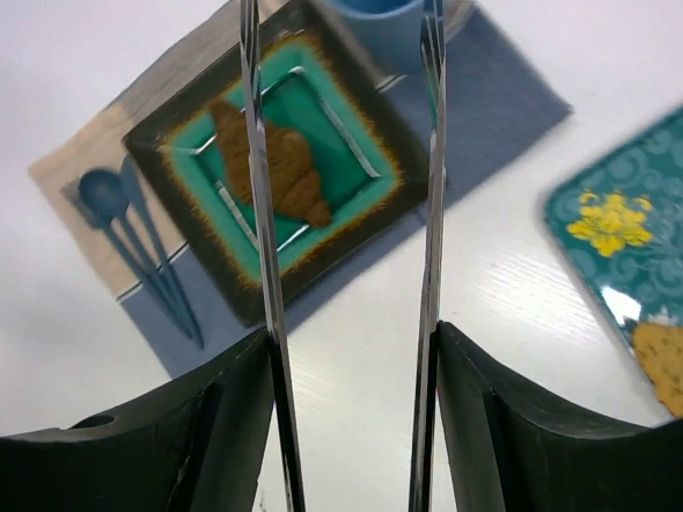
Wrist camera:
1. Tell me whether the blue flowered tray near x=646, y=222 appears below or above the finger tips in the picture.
Above
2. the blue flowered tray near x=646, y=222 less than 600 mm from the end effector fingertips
Yes
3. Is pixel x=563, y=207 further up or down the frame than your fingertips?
Up
